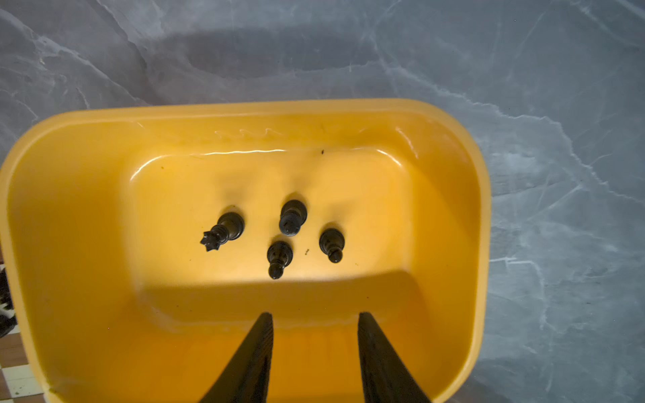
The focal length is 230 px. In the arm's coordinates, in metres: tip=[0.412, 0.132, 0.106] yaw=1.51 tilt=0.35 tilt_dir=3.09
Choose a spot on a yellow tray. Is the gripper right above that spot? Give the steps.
Yellow tray: at (137, 311)
Spot straight below the gripper: (313, 249)
Error right in the image ≈ -0.136 m
Error up in the image ≈ -0.042 m
Image right, in the arm's axes = (cos(yaw), sin(yaw)) = (cos(1.51), sin(1.51)) = (0.061, 0.998)
Image up, in the arm's axes = (-sin(yaw), cos(yaw)) = (-0.998, 0.061)
Move = error right * image right + error up * image up = -0.136 * (0.061, 0.998) + (-0.042) * (-0.998, 0.061) = (0.034, -0.138) m
Target = tip + move = (0.412, 0.132) + (0.034, -0.138) = (0.446, -0.006) m
Length of the move = sqrt(0.034^2 + (-0.138)^2) = 0.142 m
Lined up (within 0.02 m)? 0.142 >= 0.02, so no
